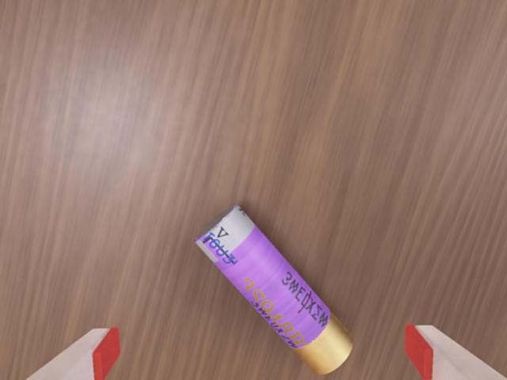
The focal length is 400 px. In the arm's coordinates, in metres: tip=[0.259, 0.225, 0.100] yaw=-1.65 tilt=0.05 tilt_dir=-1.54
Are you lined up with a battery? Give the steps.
Battery: pixel (276, 290)
Spot straight below the gripper: (258, 305)
Error right in the picture ≈ 0.006 m
Error up in the picture ≈ 0.008 m
Picture right, in the arm's axes = (cos(yaw), sin(yaw)) = (cos(-1.65), sin(-1.65)) = (-0.079, -0.997)
Picture up, in the arm's axes = (-sin(yaw), cos(yaw)) = (0.997, -0.079)
Move = error right × picture right + error up × picture up = 0.006 × (-0.079, -0.997) + 0.008 × (0.997, -0.079) = (0.008, -0.007) m
Target = tip + move = (0.259, 0.225) + (0.008, -0.007) = (0.267, 0.218) m
Length of the move = √(0.008² + (-0.007)²) = 0.011 m
Lined up (within 0.02 m)? 0.011 < 0.02, so yes
